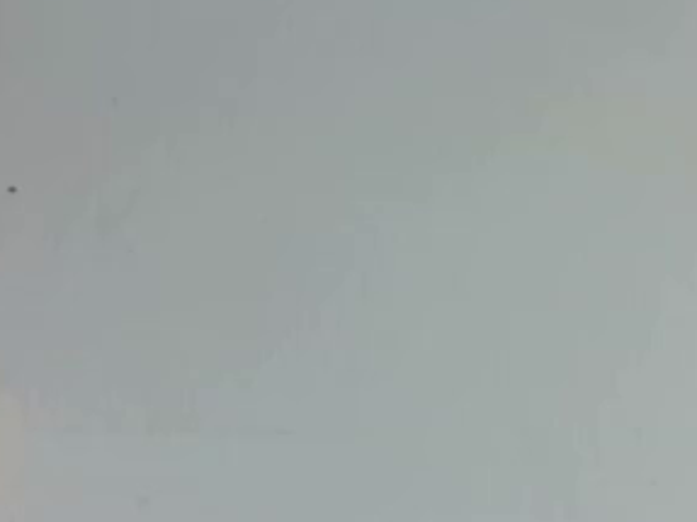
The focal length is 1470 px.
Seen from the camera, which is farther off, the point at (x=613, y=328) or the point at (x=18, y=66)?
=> point at (x=18, y=66)
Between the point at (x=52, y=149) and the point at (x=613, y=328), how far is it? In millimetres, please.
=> 198
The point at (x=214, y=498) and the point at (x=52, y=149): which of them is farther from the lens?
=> point at (x=52, y=149)
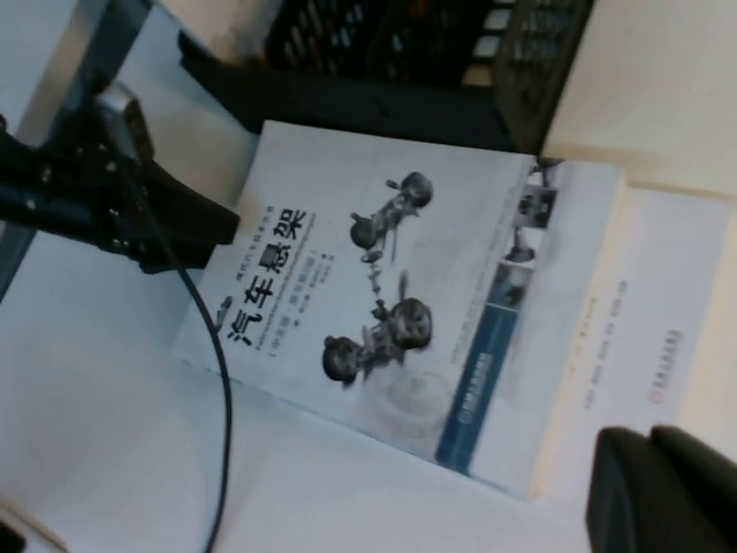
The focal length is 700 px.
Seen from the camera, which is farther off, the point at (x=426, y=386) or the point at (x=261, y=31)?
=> point at (x=261, y=31)
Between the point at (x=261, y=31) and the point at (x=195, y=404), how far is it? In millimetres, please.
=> 276
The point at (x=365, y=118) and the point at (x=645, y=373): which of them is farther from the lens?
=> point at (x=365, y=118)
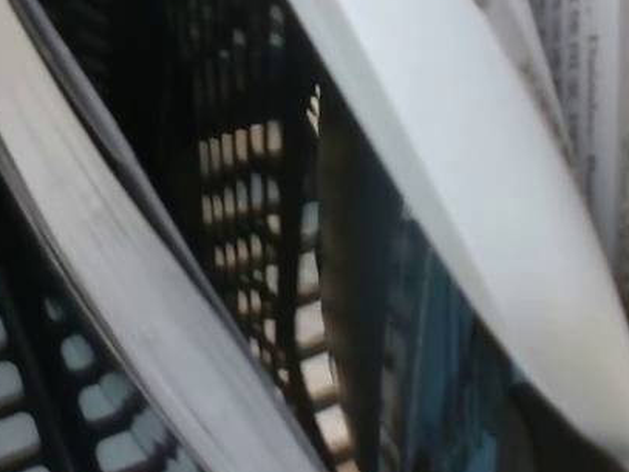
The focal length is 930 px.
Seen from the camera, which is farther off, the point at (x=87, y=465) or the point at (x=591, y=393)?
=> point at (x=87, y=465)
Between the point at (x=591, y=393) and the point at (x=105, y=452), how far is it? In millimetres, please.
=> 329
